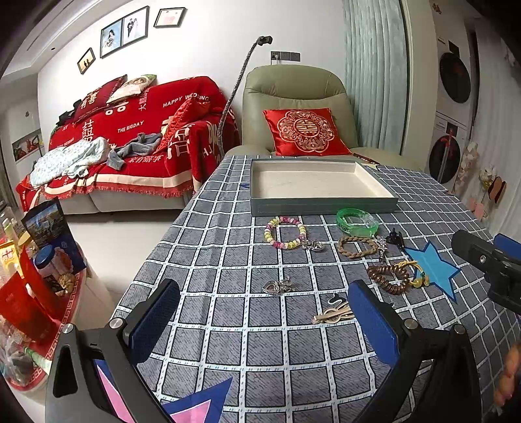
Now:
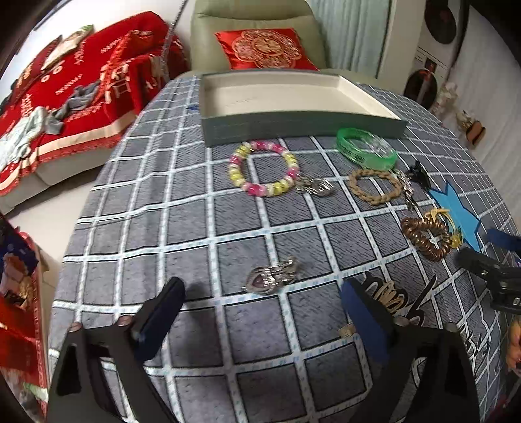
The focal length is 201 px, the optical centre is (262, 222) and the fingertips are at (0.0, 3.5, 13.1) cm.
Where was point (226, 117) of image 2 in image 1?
[267, 199]
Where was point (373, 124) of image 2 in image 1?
[368, 204]
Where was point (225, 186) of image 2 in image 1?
[261, 241]
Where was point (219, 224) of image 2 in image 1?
[255, 260]
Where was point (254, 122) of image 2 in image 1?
[285, 204]
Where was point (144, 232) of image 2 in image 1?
[209, 258]
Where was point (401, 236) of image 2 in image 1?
[368, 277]
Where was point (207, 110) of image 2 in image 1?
[254, 190]
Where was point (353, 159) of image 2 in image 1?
[344, 230]
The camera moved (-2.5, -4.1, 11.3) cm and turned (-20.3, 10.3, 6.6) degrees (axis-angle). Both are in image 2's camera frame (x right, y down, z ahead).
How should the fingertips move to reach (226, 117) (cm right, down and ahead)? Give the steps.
Match in image 1: (267, 199)
Lens distortion: too large to triangulate
Estimated depth ≈ 17.3 cm
Right of the camera ≈ -3.5 cm
Down from the camera ≈ -10.1 cm
From the fingertips = (right, down, depth) - fingertips = (-3.5, -10.1, 17.3) - (0.0, 3.5, 13.1) = (-3.5, -13.6, 4.2) cm
Between the fingers? no
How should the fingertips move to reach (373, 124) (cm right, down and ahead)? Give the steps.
Match in image 1: (368, 204)
Lens distortion: too large to triangulate
Estimated depth ≈ 21.4 cm
Right of the camera ≈ 14.7 cm
Down from the camera ≈ -13.0 cm
From the fingertips = (right, down, depth) - fingertips = (14.7, -13.0, 21.4) - (0.0, 3.5, 13.1) = (14.7, -16.5, 8.3) cm
Between the fingers? no
